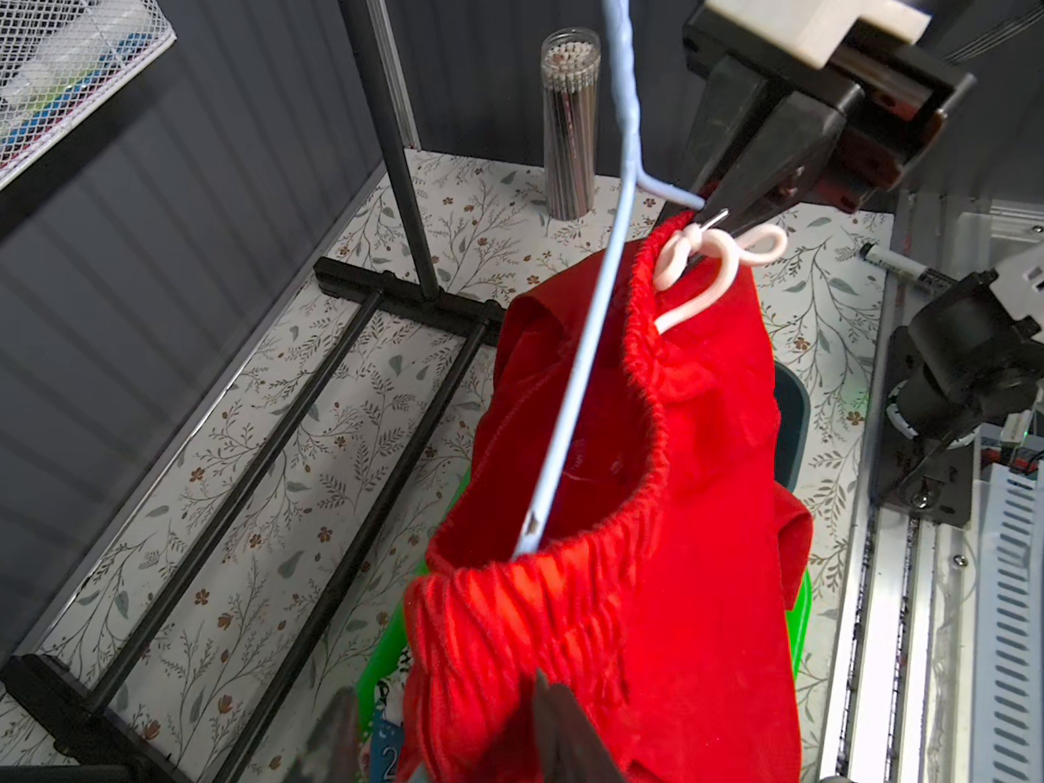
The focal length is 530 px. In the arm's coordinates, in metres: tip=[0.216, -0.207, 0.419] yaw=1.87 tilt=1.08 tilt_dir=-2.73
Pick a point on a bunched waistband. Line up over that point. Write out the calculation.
Bunched waistband: pixel (509, 619)
Where the gripper would land: (447, 711)
Gap right in the picture: about 0.013 m
Gap up in the picture: about 0.012 m
Picture right, in the arm's axes = (cos(yaw), sin(yaw)) = (cos(1.87), sin(1.87)) = (-0.295, 0.956)
Picture up, in the arm's axes = (-sin(yaw), cos(yaw)) = (-0.956, -0.295)
Move = gap right * picture right + gap up * picture up = 0.013 * (-0.295, 0.956) + 0.012 * (-0.956, -0.295) = (-0.015, 0.009) m
Goal = tip + move = (0.216, -0.207) + (-0.015, 0.009) = (0.201, -0.198) m
Length of the move = sqrt((-0.015)^2 + 0.009^2) = 0.017 m
Lined up before the move (within 0.02 m)? 0.017 < 0.02, so yes
